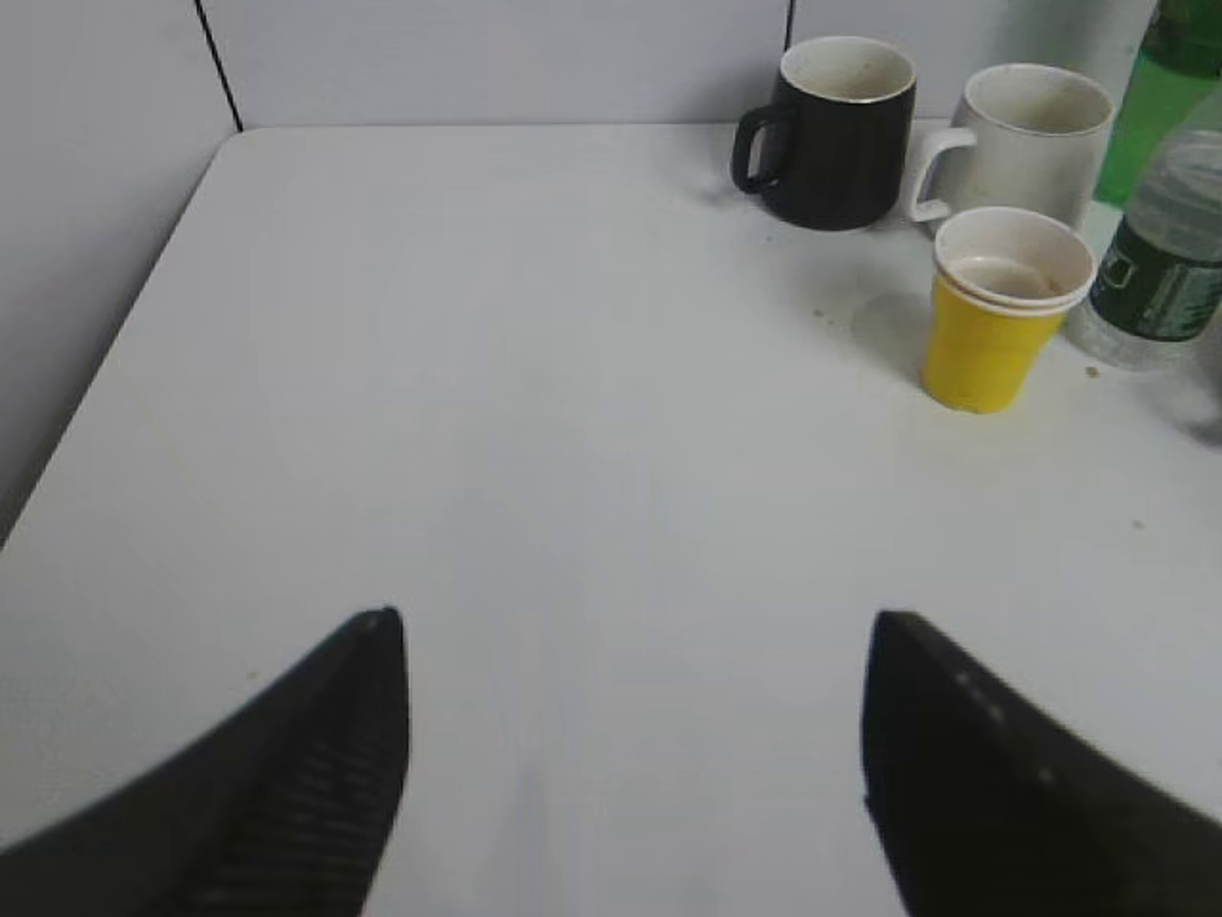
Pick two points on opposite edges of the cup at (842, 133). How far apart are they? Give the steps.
Physical size ≈ 10.0 cm
Edges: (743, 118), (906, 143)
Apparent size = √((906 - 743)² + (143 - 118)²) = 165 px
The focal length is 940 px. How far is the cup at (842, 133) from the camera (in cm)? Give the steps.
Distance = focal length × physical size / apparent size = 940 × 10.0 / 165 = 57.0 cm
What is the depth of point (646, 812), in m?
0.339
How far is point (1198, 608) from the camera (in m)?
0.395
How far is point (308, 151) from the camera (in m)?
0.658
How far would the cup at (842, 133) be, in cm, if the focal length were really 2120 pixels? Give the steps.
Distance = focal length × physical size / apparent size = 2120 × 10.0 / 165 = 128.5 cm
